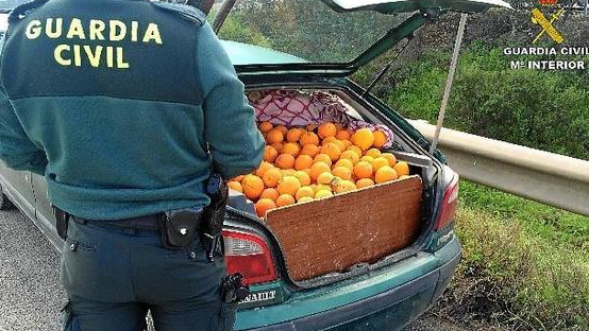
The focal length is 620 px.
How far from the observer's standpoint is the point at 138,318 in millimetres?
2106

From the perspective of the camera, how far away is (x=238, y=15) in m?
4.42

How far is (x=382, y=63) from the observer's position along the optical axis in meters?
4.15

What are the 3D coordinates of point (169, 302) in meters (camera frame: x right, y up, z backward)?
(-0.40, -0.44, -1.98)

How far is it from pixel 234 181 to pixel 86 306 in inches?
46.7

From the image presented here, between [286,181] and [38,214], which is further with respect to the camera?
[38,214]

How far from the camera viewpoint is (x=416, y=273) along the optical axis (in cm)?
286

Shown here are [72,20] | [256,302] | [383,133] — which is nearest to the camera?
[72,20]

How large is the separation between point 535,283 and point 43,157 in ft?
8.71

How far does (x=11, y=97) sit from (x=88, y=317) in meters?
0.74

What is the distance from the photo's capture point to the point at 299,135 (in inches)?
142

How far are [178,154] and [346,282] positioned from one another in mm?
1162

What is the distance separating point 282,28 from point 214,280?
3273 mm

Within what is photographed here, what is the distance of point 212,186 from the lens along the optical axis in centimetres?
201

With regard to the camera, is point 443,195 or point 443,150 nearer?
point 443,195

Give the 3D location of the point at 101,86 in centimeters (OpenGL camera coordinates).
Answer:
(-55, 22, -175)

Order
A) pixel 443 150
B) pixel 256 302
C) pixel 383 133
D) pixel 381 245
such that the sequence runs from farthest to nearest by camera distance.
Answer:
pixel 443 150 > pixel 383 133 > pixel 381 245 > pixel 256 302

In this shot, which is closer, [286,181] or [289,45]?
[286,181]

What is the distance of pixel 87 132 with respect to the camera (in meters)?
1.79

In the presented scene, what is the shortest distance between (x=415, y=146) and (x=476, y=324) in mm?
1063

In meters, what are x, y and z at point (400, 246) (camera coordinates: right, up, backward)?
(0.53, -0.41, -3.10)

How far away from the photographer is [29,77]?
1800mm

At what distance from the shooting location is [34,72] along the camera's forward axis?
1792mm
